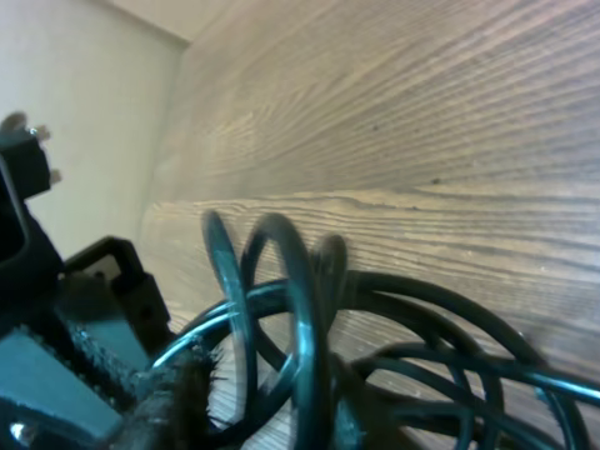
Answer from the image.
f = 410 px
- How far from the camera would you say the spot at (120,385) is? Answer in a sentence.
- The distance from the camera to the spot at (120,385) is 119 millimeters.
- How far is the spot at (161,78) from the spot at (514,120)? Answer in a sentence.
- The actual distance between the spot at (161,78) and the spot at (514,120) is close to 887 millimeters.
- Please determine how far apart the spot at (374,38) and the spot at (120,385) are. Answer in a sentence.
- The spot at (120,385) lies at a distance from the spot at (374,38) of about 351 millimeters.
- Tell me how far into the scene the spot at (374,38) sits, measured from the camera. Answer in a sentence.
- The depth of the spot at (374,38) is 367 millimeters.
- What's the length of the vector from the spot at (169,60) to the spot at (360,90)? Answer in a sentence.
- The spot at (360,90) lies at a distance from the spot at (169,60) of about 750 millimeters.
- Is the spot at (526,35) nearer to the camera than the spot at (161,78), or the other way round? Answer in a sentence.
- In the comparison between the spot at (161,78) and the spot at (526,35), the closer to the camera is the spot at (526,35).
